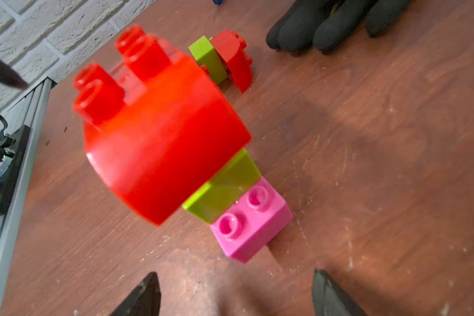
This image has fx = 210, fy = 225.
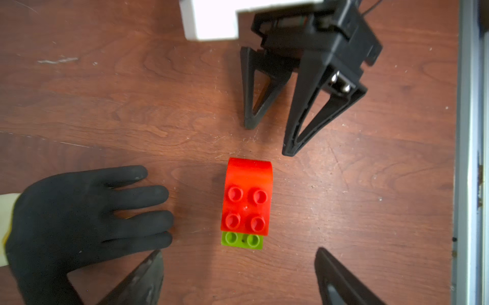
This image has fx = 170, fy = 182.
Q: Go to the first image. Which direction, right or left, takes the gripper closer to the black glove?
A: right
